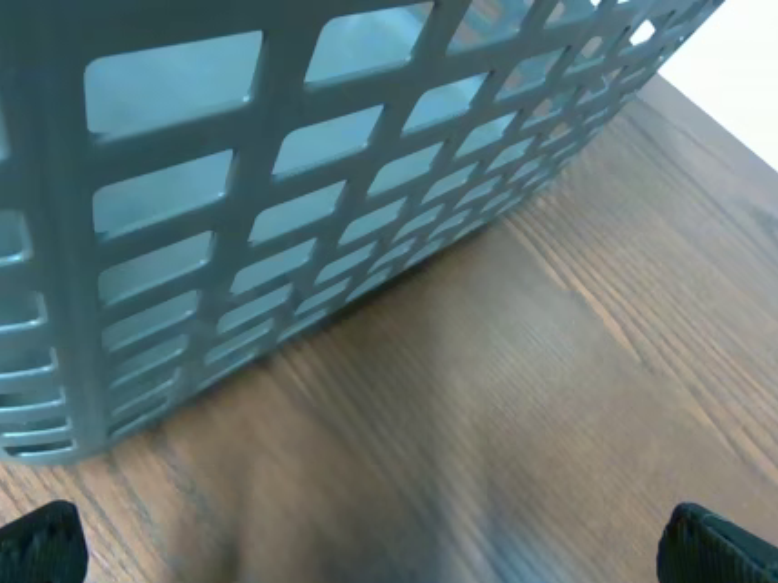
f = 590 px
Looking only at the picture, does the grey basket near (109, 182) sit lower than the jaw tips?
no

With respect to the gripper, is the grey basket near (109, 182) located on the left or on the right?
left

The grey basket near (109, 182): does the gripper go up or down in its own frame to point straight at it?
up

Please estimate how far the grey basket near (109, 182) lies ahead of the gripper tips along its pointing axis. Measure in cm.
1.4 cm

